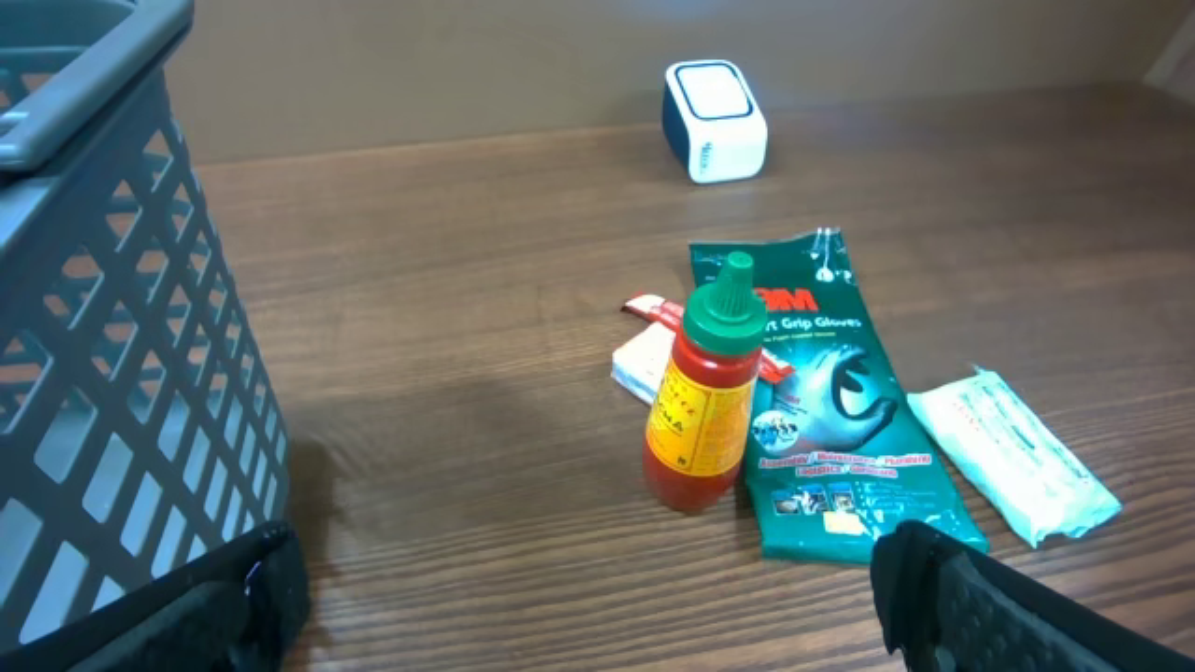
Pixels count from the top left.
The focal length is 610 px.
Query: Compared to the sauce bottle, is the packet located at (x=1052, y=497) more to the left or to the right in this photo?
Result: right
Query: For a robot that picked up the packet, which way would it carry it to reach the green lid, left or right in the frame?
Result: left
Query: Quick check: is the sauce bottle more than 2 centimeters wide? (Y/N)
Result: Y
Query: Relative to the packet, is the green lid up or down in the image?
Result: up
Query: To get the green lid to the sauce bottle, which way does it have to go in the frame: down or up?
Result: down
